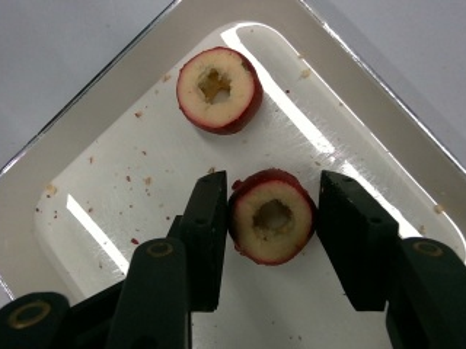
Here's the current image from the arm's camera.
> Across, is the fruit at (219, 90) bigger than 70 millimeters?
No.
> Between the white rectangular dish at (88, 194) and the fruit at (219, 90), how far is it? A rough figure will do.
71 millimeters.
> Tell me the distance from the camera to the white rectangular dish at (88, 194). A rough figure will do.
131 millimeters.
